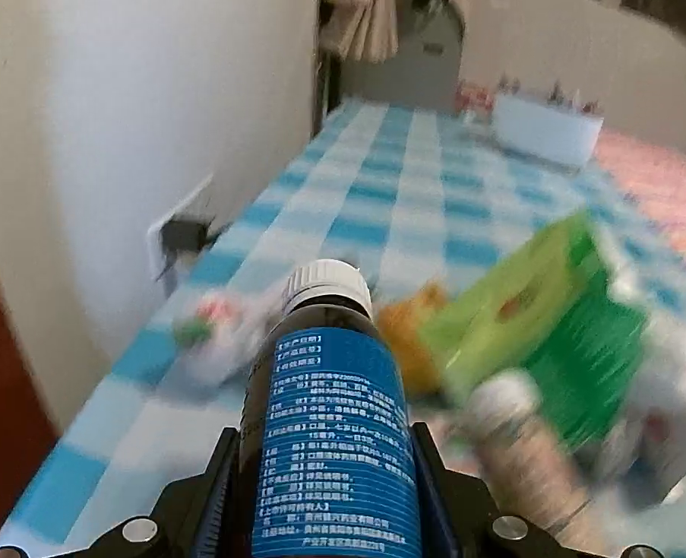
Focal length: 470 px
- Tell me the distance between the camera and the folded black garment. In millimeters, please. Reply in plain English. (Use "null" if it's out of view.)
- null
- Any brown medicine bottle in view? Write 1 for yes and 0 for no.
- 1
